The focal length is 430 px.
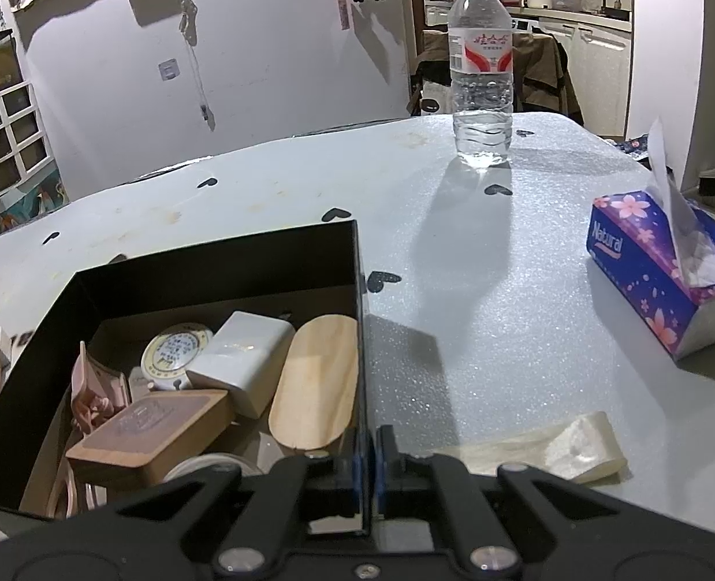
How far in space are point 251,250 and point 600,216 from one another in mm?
231

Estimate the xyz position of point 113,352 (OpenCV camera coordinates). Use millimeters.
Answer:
(-179, 42, 277)

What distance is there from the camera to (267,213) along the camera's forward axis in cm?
42.0

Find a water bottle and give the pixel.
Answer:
(481, 74)

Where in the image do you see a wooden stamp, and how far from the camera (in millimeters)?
(153,438), 163 millimeters

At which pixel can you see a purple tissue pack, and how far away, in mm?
(674, 270), 196 mm

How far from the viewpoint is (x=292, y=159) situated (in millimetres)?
532

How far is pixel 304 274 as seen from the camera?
25.7 centimetres

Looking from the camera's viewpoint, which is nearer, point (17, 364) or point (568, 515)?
point (568, 515)

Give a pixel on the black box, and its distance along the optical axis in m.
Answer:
(223, 259), 0.250 m

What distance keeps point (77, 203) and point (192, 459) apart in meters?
0.619

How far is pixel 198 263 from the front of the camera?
0.251 m

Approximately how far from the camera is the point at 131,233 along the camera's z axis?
1.459ft

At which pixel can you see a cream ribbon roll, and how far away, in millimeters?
(565, 449), 173 millimeters

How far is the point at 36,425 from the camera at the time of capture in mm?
186

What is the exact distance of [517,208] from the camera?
1.195 feet

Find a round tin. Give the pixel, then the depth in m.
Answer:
(174, 354), 0.244 m

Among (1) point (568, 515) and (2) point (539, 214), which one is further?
(2) point (539, 214)

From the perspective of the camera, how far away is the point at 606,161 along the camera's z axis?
0.434m

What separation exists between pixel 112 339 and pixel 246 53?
1.032 meters

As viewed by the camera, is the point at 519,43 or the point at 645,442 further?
the point at 519,43

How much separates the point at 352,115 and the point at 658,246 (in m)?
1.090

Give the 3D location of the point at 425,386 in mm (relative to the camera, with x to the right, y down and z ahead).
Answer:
(37, 51, 225)
